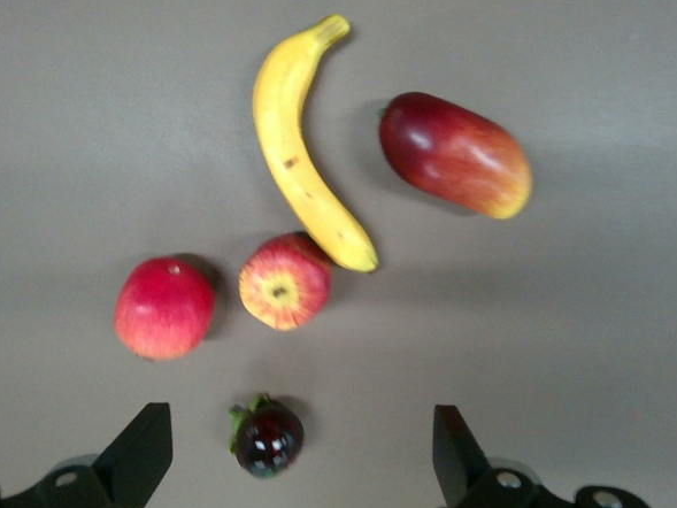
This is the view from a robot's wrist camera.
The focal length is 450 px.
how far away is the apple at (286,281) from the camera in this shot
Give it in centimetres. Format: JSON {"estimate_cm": 32.0}
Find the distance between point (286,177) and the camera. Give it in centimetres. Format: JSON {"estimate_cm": 32.9}
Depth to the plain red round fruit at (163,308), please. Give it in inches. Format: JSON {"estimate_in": 12.8}
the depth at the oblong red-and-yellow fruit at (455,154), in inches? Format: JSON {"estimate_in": 11.8}
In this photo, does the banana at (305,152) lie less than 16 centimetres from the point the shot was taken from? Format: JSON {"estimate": false}
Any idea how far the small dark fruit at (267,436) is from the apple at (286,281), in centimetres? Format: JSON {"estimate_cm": 14.3}
